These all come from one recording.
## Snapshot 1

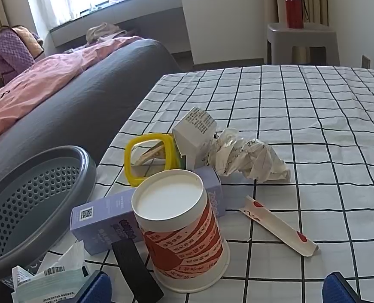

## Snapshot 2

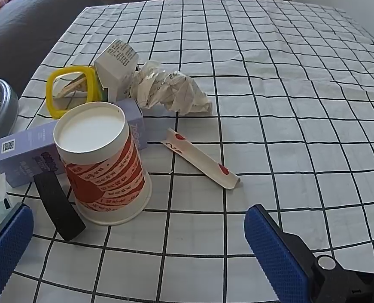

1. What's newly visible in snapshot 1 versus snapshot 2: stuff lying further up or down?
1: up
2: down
1
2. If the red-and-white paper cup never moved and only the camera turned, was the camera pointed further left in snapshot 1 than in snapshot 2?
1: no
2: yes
2
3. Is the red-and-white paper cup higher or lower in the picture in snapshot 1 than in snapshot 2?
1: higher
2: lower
2
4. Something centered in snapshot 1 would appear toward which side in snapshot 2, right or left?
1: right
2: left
2
